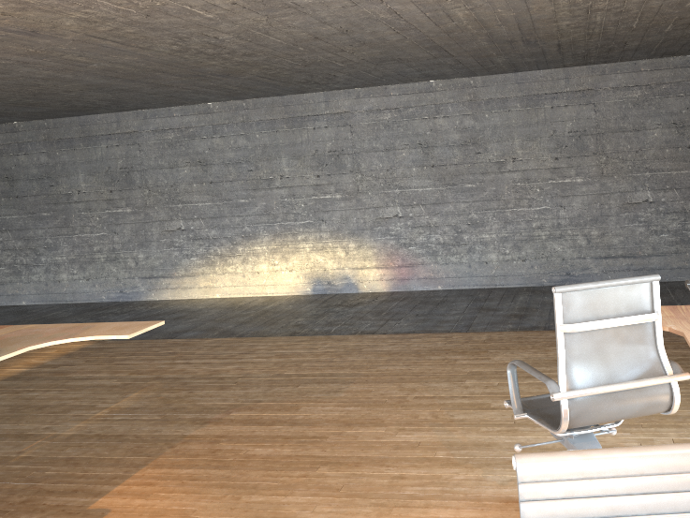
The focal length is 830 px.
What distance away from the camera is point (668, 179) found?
9449mm

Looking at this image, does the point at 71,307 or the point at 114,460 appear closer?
the point at 114,460

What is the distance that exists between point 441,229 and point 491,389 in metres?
4.95

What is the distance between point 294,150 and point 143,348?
385 cm

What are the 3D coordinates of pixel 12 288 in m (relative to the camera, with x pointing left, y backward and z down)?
(4.75, -12.05, 0.40)

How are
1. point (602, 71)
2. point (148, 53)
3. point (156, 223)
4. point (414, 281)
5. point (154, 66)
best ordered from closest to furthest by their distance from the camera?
point (148, 53) → point (154, 66) → point (602, 71) → point (414, 281) → point (156, 223)

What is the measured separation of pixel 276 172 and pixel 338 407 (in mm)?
5863

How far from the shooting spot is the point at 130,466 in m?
4.59

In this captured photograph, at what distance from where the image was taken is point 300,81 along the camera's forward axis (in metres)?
9.13

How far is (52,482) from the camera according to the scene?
4.43 metres

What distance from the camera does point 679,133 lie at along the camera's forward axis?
9351mm

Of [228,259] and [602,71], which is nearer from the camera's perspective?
[602,71]

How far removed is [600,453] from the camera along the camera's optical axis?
1.78 meters

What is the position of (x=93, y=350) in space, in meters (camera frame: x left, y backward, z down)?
(2.33, -7.84, 0.84)

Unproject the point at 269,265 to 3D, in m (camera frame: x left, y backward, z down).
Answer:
(0.99, -10.94, 0.08)

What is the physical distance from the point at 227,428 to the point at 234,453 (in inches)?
19.0

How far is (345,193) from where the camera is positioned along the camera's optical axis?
10.5 metres

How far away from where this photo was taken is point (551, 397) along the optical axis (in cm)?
300

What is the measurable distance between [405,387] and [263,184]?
223 inches

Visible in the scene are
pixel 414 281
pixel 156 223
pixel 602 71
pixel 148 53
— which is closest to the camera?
pixel 148 53

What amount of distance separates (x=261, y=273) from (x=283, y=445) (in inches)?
251

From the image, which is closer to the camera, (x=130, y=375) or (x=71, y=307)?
(x=130, y=375)

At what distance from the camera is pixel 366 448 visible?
14.9ft
